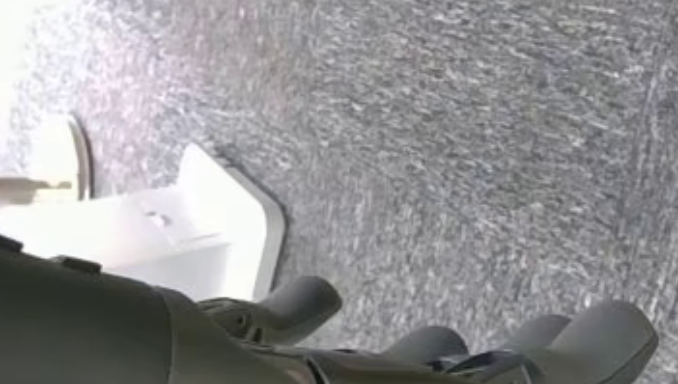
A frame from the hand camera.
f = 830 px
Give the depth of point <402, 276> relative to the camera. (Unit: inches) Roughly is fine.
34 in.
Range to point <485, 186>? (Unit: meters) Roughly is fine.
0.78 m.
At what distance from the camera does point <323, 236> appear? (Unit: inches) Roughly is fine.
39 in.
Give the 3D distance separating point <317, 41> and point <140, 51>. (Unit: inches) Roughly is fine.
21 in.
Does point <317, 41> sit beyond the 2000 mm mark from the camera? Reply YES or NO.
NO.
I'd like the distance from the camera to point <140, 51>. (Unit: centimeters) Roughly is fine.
143 cm.
